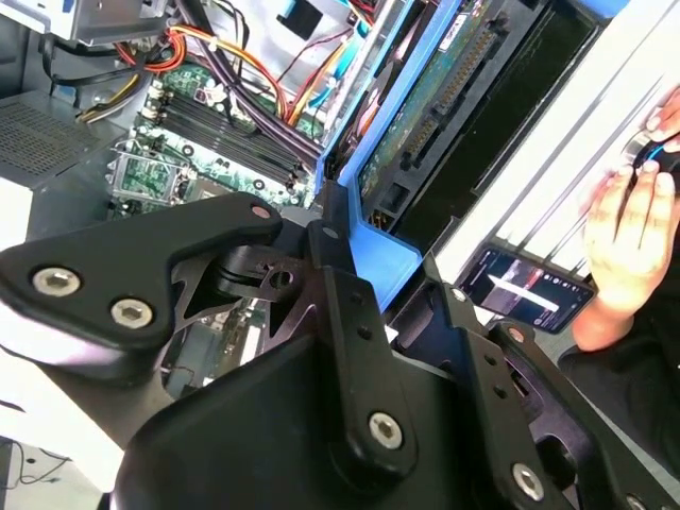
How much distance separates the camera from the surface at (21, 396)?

65 millimetres

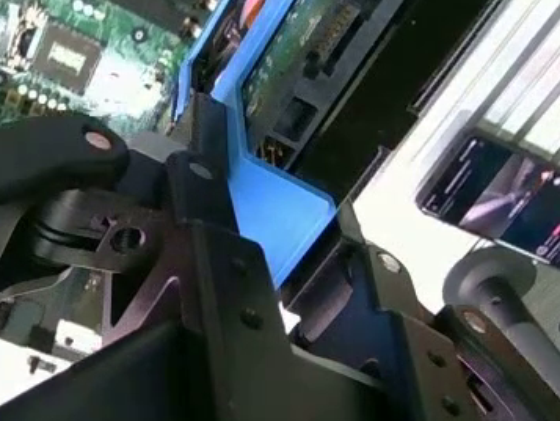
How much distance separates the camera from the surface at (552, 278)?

576 millimetres

